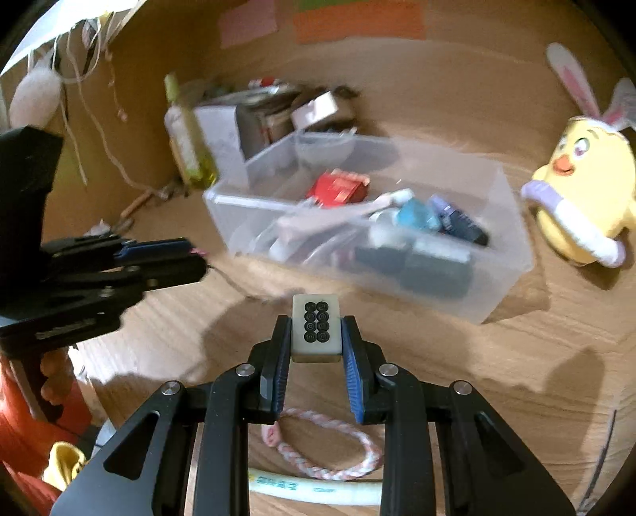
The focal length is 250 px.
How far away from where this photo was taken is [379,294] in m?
0.20

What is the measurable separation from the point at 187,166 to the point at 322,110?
244mm

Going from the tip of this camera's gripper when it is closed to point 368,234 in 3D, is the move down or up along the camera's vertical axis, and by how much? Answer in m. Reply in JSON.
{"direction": "up", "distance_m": 0.055}

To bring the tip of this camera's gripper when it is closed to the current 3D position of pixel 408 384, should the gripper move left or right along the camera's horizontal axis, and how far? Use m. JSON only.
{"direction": "right", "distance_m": 0.030}

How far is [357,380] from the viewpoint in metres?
0.07

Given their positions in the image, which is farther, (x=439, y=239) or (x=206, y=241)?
(x=206, y=241)

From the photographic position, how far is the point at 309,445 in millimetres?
122

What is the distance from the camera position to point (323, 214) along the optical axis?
0.16 meters

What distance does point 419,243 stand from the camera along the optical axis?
0.14m

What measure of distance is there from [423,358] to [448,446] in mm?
109

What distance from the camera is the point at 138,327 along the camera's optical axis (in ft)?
0.66

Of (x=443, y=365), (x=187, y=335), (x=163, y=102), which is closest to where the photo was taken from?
(x=443, y=365)

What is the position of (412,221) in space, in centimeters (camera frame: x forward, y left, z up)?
(18.9, -8.1, 3.5)

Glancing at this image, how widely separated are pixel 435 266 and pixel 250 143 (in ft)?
1.00

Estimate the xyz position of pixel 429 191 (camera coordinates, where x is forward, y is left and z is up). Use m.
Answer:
(0.258, -0.137, 0.085)

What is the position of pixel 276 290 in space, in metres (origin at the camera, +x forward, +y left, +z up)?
(0.214, 0.033, -0.023)

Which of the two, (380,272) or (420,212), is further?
(420,212)

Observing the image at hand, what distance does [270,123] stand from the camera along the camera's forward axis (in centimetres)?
31.5

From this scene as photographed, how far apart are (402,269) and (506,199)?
4.76 inches

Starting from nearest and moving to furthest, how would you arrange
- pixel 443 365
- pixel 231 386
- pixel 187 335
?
pixel 231 386
pixel 443 365
pixel 187 335

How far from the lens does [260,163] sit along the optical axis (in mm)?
246

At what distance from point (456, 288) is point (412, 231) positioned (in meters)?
0.06

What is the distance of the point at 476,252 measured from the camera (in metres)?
0.12

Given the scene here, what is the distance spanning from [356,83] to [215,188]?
0.28 meters

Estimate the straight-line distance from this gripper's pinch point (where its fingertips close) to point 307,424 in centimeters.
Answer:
6.5

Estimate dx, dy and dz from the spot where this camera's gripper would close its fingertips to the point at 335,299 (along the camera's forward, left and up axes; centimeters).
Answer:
(-0.4, -1.0, 1.8)

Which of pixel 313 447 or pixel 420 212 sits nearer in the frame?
pixel 313 447
